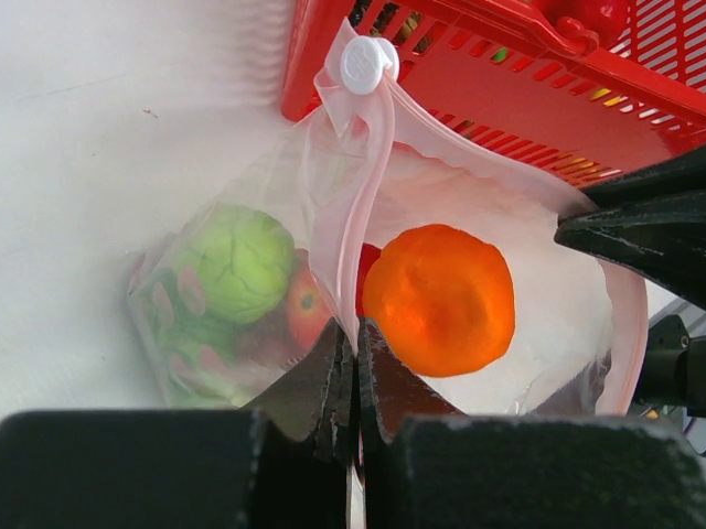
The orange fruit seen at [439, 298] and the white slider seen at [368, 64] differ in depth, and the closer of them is the white slider.
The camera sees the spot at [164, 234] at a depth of 16 inches.
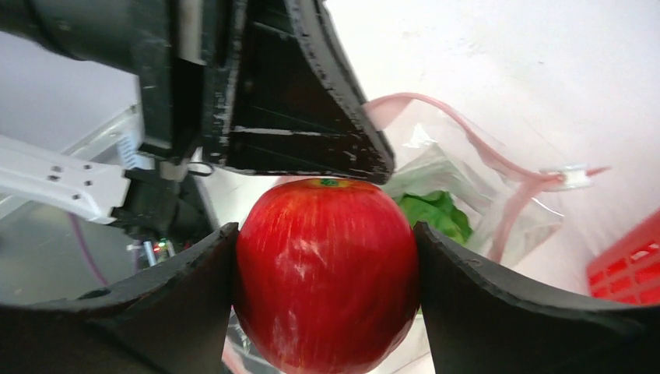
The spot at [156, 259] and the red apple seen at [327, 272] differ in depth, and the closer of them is the red apple seen at [327, 272].
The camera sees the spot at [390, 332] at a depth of 4 inches.
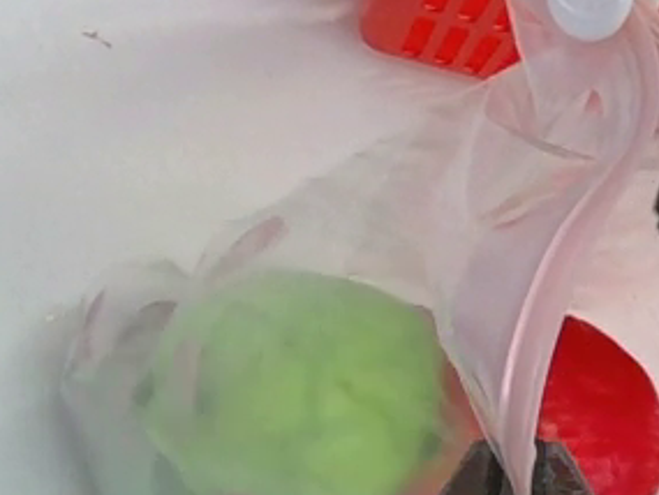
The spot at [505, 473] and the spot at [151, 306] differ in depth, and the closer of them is the spot at [505, 473].
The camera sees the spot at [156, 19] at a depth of 18 inches.
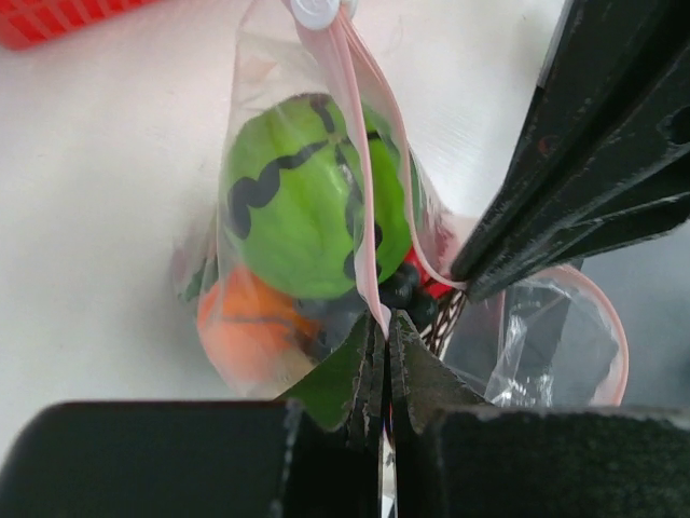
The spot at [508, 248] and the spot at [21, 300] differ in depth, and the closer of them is the spot at [508, 248].
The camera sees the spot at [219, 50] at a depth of 16 inches.
